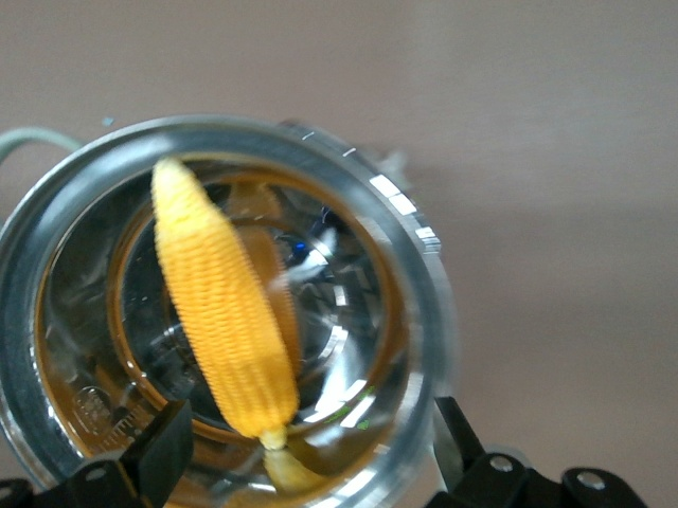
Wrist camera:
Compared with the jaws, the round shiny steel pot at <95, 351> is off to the left.
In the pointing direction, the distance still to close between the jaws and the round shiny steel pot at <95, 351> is 9 cm.
